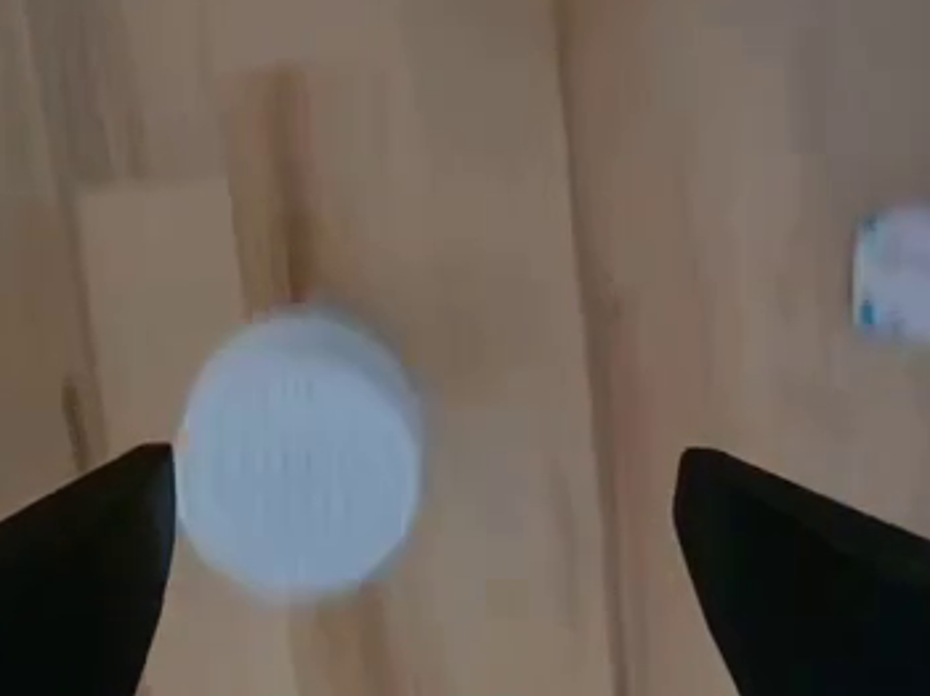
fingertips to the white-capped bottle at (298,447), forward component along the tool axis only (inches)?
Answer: 1.3 in
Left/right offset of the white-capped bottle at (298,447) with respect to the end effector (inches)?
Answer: left 0.8 in
